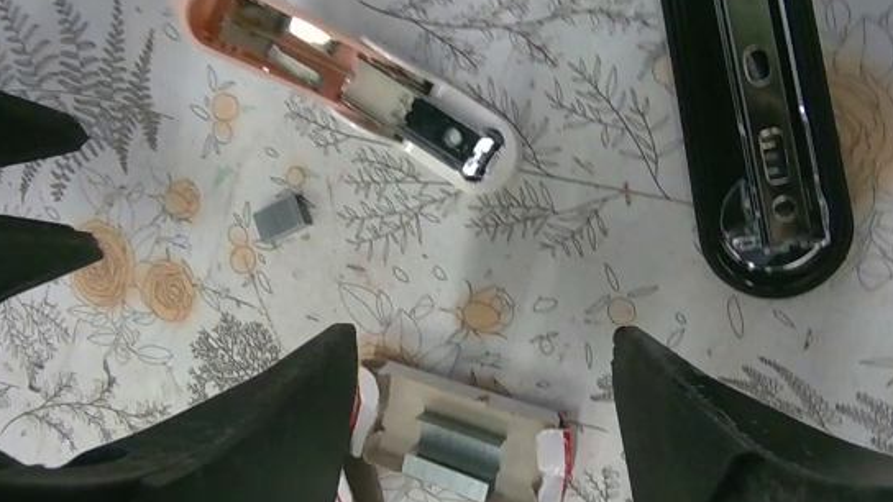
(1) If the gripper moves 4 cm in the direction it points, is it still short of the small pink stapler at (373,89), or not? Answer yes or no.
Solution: yes
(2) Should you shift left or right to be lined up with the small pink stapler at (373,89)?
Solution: left
